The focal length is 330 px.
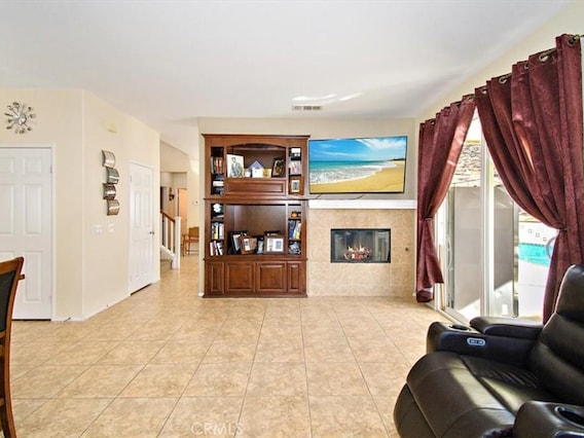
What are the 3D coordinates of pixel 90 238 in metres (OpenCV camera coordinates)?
(-2.59, 0.25, 4.31)

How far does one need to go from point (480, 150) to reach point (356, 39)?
1.83m

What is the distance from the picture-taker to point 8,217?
411 cm

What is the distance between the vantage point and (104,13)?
2.50m

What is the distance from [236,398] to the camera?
243 centimetres

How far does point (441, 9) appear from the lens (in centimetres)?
244

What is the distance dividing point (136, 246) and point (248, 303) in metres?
2.26

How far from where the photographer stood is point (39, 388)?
260 cm

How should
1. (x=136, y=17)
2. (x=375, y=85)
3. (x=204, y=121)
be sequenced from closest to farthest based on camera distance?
(x=136, y=17) → (x=375, y=85) → (x=204, y=121)

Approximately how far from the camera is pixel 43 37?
9.40 ft

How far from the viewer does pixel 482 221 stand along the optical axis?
3.52m

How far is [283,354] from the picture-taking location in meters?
3.17

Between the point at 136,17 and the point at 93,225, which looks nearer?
the point at 136,17

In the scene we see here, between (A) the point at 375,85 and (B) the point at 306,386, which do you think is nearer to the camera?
(B) the point at 306,386

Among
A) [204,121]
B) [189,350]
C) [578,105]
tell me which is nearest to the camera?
[578,105]

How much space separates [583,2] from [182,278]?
6.79 metres

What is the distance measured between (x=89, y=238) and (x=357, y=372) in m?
3.64

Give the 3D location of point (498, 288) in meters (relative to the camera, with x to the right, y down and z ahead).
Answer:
(2.16, 0.73, 3.43)

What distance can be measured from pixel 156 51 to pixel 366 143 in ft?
10.6

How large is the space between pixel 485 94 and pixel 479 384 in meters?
2.58

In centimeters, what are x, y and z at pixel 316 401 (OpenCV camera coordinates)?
(18, 131, 238)

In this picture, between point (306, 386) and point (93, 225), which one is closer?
point (306, 386)

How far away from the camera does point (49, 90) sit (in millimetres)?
4122
